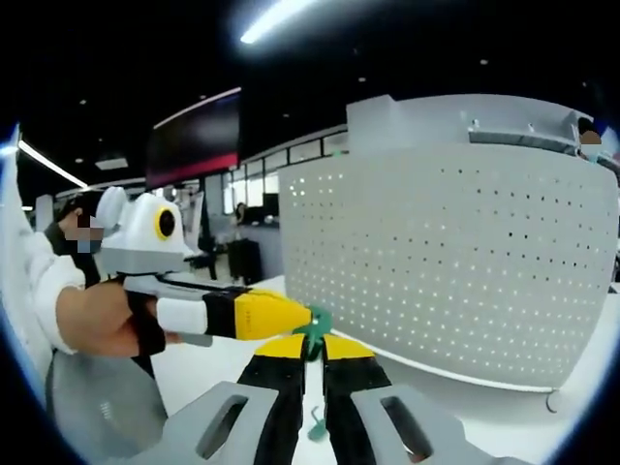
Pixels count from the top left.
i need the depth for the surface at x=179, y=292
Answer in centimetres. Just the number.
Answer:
10.4
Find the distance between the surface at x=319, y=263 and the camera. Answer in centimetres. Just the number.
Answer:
42.9
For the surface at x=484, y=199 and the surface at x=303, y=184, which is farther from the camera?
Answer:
surface at x=303, y=184
